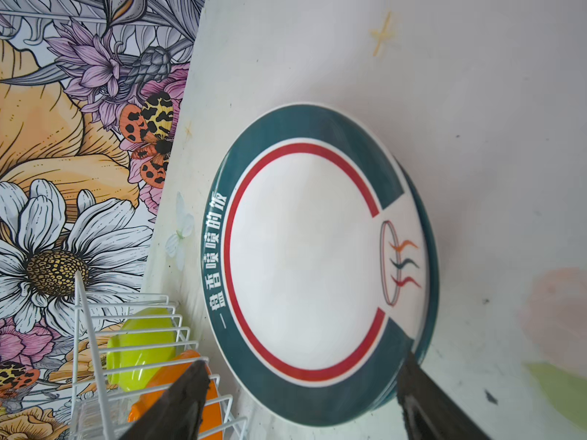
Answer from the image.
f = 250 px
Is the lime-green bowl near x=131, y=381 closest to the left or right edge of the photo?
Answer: left
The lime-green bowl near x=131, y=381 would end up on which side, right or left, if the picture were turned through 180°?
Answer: right
